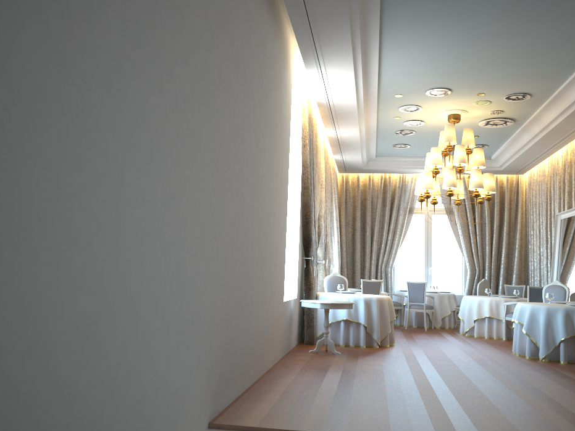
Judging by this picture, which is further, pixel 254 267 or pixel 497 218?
pixel 497 218

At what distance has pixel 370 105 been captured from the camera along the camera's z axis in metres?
9.95

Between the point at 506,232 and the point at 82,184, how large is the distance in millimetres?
14062

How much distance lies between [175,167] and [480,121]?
29.3ft

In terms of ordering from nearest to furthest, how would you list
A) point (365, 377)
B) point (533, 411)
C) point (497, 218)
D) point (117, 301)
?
1. point (117, 301)
2. point (533, 411)
3. point (365, 377)
4. point (497, 218)

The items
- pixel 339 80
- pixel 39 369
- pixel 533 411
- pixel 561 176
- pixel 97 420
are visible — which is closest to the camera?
pixel 39 369

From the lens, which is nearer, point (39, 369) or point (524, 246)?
point (39, 369)

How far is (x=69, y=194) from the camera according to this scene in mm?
2191

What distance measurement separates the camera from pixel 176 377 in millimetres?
3474

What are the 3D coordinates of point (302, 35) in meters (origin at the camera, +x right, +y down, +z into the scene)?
(0.18, -2.21, 6.67)

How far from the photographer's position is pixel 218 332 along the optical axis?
4.41 meters

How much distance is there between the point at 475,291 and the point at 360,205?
12.5ft

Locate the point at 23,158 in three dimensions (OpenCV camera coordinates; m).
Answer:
(-0.92, -0.20, 1.89)

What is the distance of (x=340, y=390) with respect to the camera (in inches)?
219

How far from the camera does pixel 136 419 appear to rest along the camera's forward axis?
2.89 meters

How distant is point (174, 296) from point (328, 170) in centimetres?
952

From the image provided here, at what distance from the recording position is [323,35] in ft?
21.8

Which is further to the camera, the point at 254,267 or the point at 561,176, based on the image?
the point at 561,176

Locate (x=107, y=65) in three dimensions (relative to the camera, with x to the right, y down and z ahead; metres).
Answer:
(-0.82, -0.68, 2.47)

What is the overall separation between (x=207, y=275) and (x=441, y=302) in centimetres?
1031

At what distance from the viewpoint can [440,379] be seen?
6.42m

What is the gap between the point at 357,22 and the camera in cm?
640

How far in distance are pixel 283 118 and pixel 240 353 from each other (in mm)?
3346
